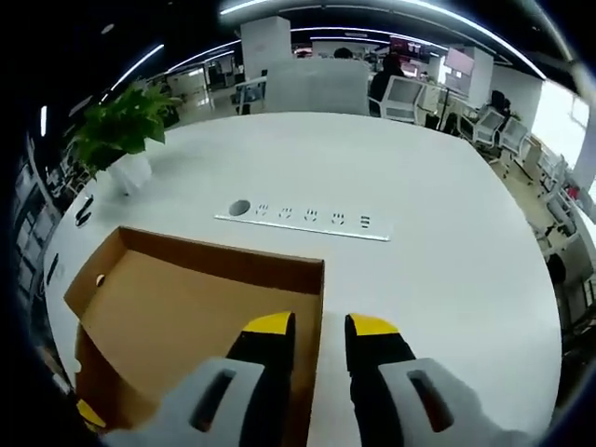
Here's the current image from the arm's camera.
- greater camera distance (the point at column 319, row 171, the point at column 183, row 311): The point at column 319, row 171
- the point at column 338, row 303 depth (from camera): 22 centimetres
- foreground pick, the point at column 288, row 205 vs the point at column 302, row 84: The point at column 288, row 205
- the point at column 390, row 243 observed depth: 27 centimetres
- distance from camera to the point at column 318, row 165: 41 centimetres
